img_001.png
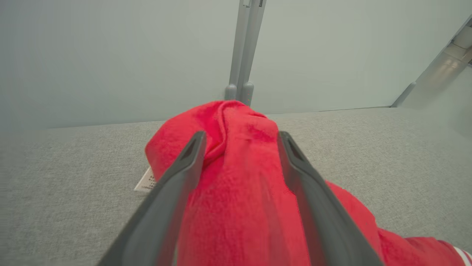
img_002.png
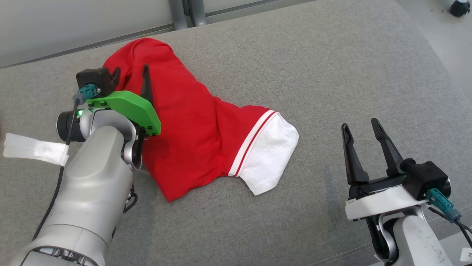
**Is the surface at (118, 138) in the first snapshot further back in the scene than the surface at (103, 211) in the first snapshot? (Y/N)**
Y

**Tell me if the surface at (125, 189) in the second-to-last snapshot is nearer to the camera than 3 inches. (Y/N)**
N

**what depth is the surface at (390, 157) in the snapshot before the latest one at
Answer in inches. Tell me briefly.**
10.3 inches.

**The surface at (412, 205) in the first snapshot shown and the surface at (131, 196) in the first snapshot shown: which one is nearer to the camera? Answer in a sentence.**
The surface at (131, 196) in the first snapshot shown is closer to the camera.

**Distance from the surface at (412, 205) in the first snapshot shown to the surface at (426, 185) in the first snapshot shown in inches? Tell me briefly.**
Just about 2.0 inches.

